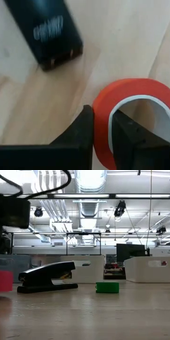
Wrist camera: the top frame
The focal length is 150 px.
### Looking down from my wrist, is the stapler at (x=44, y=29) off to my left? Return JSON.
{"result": true}

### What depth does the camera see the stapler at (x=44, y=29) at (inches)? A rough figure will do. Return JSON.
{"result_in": 4}

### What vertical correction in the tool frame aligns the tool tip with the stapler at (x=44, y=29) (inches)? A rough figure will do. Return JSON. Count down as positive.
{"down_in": -2}

